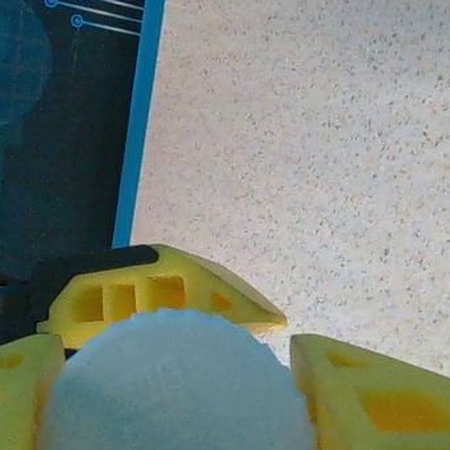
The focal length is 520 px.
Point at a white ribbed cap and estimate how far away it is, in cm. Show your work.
Position in the image: (175, 397)
Edge pixels: (51, 396), (302, 396)
Span in the image = 302 - 51 = 251 px
Real span ≈ 3.6 cm
Distance from the camera = focal length × real span / span in the image = 520 × 3.6 / 251 = 7.5 cm
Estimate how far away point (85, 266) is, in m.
0.152
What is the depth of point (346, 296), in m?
0.395
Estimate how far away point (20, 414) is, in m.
0.065
